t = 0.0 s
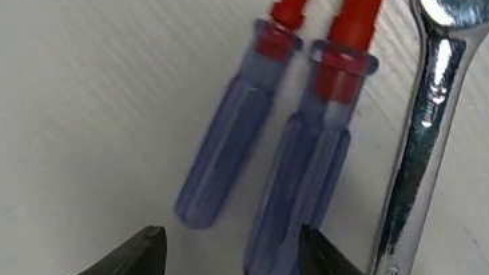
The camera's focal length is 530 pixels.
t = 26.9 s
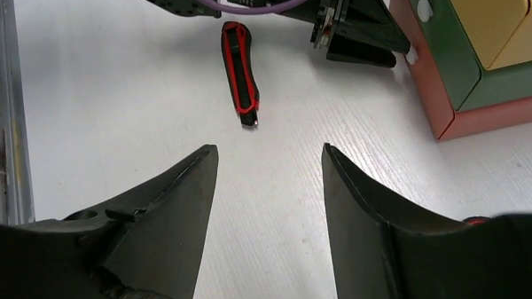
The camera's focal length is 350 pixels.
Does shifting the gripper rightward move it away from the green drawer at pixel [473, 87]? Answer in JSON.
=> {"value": false}
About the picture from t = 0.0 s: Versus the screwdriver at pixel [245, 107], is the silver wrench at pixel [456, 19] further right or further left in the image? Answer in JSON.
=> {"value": "right"}
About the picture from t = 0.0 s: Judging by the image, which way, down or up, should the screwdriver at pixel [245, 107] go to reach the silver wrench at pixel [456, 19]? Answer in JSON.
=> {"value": "up"}
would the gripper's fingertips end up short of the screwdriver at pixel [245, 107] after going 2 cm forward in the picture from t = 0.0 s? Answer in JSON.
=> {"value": true}
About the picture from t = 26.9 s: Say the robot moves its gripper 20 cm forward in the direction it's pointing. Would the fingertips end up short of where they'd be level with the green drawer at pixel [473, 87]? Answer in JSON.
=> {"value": false}
